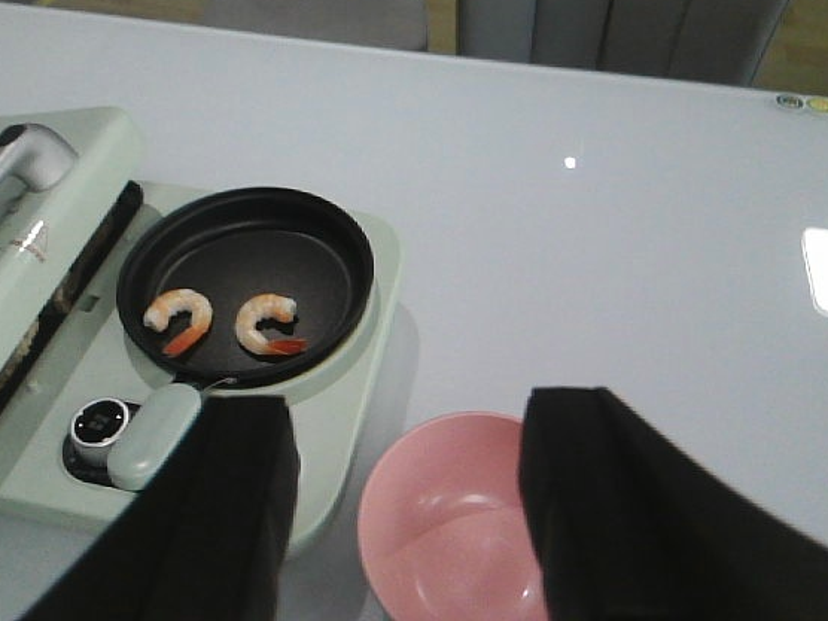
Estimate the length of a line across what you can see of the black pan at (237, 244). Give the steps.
True size ≈ 16.2 cm
Opposite edges: (118, 287), (370, 287)
Apparent size = 370 − 118 = 252 px
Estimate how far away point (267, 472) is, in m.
0.09
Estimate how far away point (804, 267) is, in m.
0.58
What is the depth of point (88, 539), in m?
0.43
